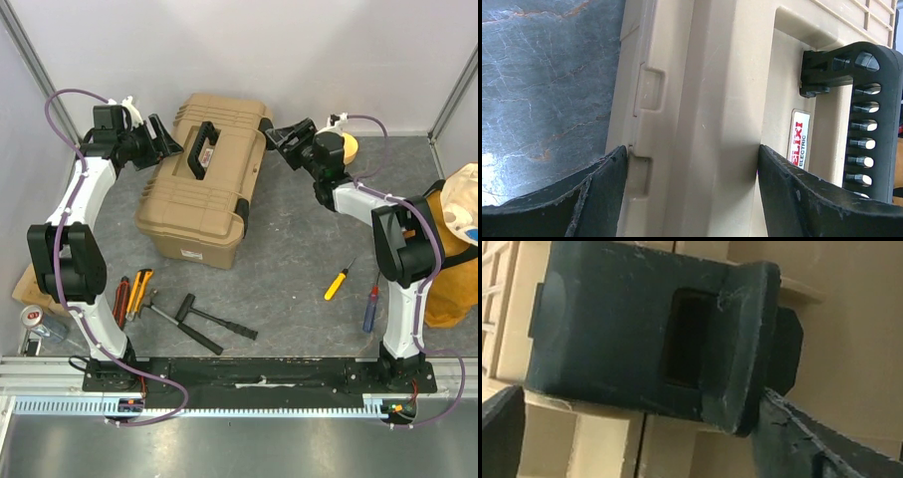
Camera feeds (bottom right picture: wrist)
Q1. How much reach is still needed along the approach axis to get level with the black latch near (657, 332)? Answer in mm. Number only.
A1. 23

